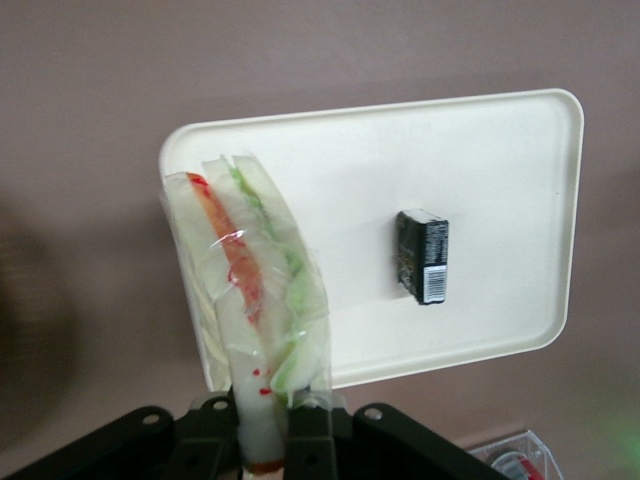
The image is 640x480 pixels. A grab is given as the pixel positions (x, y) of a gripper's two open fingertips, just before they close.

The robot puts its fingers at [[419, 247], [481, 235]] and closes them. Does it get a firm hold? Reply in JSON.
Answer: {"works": false, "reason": "finger_hits_object"}

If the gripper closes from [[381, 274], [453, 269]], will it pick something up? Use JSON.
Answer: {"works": true}

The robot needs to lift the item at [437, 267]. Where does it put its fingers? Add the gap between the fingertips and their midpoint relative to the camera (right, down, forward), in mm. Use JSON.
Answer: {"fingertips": [[407, 298], [430, 207]], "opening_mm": 87, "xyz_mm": [87, 8, 352]}

